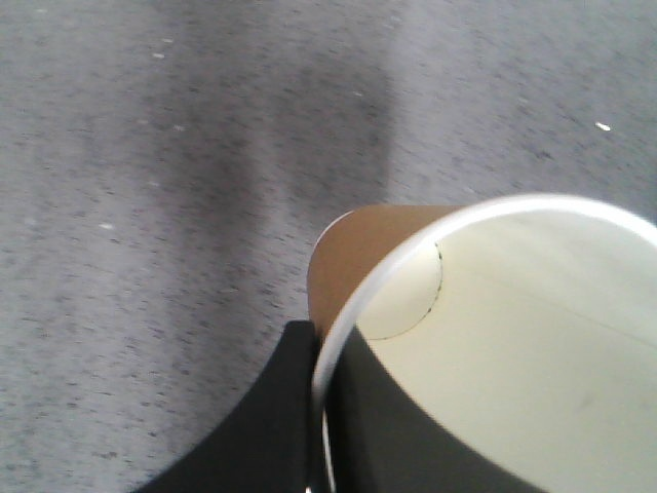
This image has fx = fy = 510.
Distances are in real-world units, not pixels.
Question: How far is it from point [609, 201] over to point [69, 469]?
Answer: About 34.4 centimetres

Question: Is point [69, 469] more remote from the camera than point [514, 301]? (Y/N)
Answer: Y

Question: Depth reading at point [272, 383]?
Answer: About 8.7 centimetres

Question: Estimate the distance between the camera and point [149, 479].
Answer: About 27.0 centimetres

Question: Guess how far point [616, 187] is from the lens.
Answer: About 31.6 centimetres

